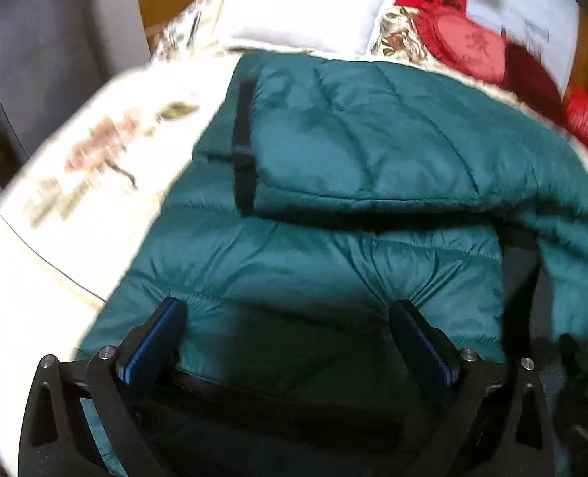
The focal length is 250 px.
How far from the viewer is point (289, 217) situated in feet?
0.397

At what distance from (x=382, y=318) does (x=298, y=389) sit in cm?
4.8

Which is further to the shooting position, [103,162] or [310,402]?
[103,162]

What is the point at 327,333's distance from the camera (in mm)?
99

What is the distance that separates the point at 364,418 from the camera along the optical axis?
76 millimetres

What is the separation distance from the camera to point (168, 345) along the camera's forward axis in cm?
8.6

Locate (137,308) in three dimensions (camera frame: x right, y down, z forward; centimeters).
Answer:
(-7.7, 3.5, 10.2)

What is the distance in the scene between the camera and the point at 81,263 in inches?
5.52

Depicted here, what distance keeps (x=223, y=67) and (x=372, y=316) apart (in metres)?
0.488

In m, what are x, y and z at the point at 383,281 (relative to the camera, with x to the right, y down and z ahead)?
(0.042, 0.020, 0.110)

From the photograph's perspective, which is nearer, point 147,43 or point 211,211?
point 211,211

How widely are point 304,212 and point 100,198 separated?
0.653 feet

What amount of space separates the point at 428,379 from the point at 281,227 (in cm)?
9.3

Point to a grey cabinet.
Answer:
(40, 53)

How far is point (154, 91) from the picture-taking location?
1.115 feet

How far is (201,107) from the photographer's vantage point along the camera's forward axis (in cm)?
27.2

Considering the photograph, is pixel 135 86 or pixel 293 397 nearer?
pixel 293 397

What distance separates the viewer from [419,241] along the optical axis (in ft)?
0.381
